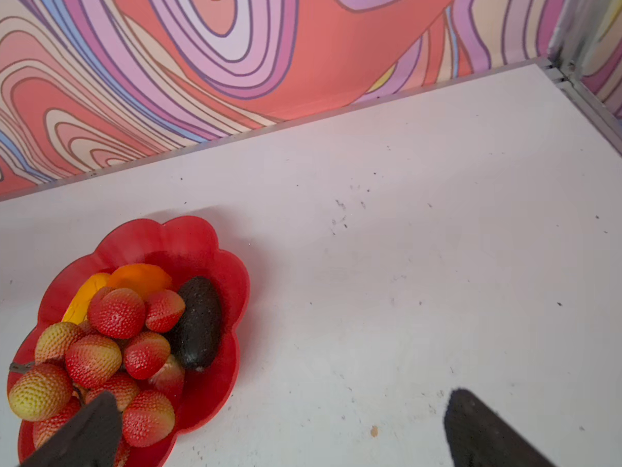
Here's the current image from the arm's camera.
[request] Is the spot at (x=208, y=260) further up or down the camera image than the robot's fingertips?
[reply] up
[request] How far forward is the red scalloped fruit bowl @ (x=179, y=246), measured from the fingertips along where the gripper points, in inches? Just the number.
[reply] 11.7
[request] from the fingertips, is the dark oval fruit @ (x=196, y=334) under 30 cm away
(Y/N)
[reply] Y
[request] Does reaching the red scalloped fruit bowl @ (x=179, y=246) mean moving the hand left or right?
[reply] left
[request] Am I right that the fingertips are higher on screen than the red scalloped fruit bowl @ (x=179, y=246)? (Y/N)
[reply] N
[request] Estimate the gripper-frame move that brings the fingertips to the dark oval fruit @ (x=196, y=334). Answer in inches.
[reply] left by 3.0 / down by 6.3 / forward by 7.3
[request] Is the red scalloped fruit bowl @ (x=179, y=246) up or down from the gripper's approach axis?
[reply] down
